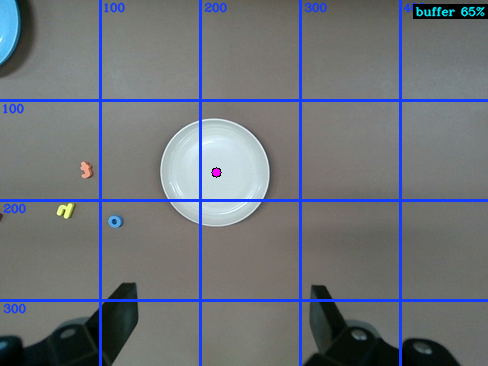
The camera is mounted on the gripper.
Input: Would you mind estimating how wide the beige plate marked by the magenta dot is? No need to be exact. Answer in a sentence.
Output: The estimated width of the beige plate marked by the magenta dot is 8 inches.
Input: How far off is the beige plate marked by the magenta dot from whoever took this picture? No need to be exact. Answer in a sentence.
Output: From the viewpoint of this photo, the beige plate marked by the magenta dot is 22 inches away.
